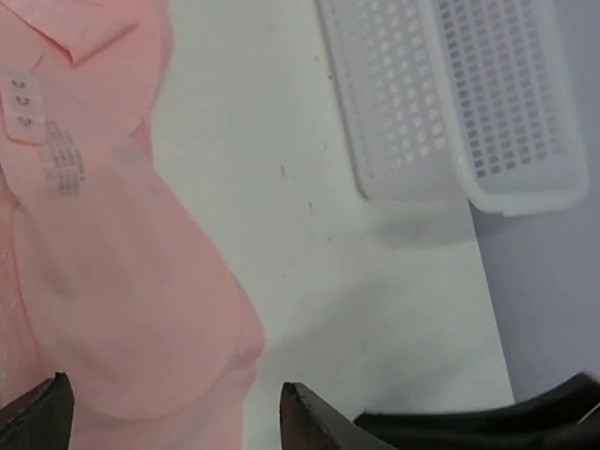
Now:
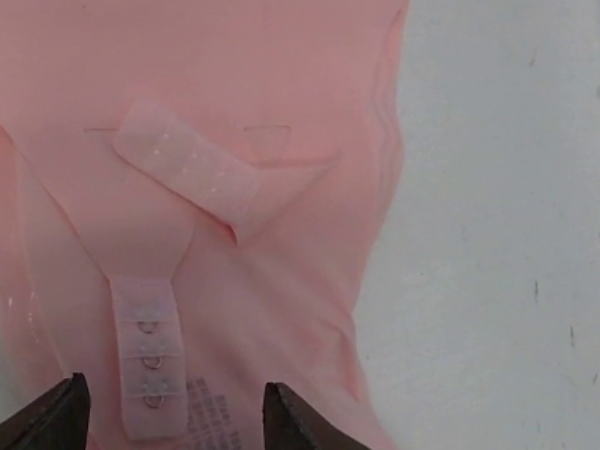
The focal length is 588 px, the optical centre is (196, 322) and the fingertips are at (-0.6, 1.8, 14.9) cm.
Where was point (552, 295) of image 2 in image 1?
[295, 177]
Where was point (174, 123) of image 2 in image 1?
out of view
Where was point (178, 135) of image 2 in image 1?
out of view
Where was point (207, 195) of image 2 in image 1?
[52, 28]
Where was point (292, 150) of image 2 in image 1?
[104, 15]
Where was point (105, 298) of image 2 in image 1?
out of view
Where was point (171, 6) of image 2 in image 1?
out of view
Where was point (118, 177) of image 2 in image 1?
out of view
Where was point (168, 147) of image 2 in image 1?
out of view
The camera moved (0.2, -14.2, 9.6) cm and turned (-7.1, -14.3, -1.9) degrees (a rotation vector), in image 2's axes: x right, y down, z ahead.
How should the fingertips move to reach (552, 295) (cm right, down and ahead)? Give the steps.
Match in image 1: (295, 177)
Lens distortion: small
Without the rotation = (295, 177) rotated by (7.1, 14.3, 1.9) degrees = (471, 87)
Disparity in y = 87 - 295 = -208 px
Pixels from centre = 87 - 322 = -235 px
Depth = (focal length * move down - pixels from centre * move ahead) / disparity = (588 * (-14.2) - (-235) * 9.6) / (-208) = (-8349.6 - (-2256)) / (-208) = -6093.6 / (-208) = 29.3 cm
Right of the camera ~ 18.0 cm
Down from the camera ~ -1.4 cm
From the fingertips = (right, down, depth) - fingertips = (18.0, -1.4, 29.3) - (-0.6, 1.8, 14.9) = (18.6, -3.2, 14.4) cm
Is that point where the fingertips would close? no
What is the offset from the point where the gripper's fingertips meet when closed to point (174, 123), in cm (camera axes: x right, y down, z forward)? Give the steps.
Match in image 1: out of view, so can't triangulate
Depth by eye ~ 18.4 cm
Right of the camera = (x - centre x) * depth / focal length = (174 - 196) * 18.4 / 588 = -0.7 cm
Down from the camera = (y - centre y) * depth / focal length = (123 - 322) * 18.4 / 588 = -6.2 cm
From the fingertips = (right, down, depth) - fingertips = (-0.7, -6.2, 18.4) - (-0.6, 1.8, 14.9) = (-0.1, -8.0, 3.5) cm
Is that point where the fingertips would close? no
